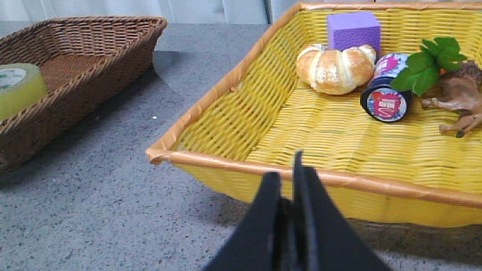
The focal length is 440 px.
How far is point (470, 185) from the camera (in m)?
0.368
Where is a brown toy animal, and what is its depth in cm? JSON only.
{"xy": [458, 99], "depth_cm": 44.3}
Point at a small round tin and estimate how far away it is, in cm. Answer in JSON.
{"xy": [385, 102], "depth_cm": 45.3}
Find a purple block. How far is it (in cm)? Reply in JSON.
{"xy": [355, 28], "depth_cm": 52.9}
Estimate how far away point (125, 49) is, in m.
0.567
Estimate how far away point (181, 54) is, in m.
0.714
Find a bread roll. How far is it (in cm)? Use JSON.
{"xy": [337, 68], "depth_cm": 49.7}
